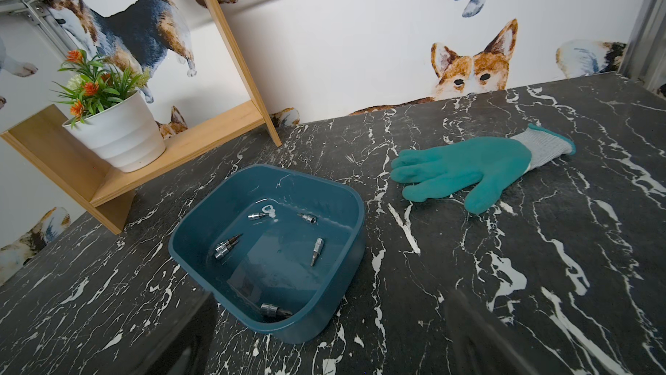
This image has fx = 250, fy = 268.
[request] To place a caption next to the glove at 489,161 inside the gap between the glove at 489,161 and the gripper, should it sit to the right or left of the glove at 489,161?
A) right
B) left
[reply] B
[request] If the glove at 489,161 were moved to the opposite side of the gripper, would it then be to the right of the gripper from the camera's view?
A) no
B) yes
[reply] A
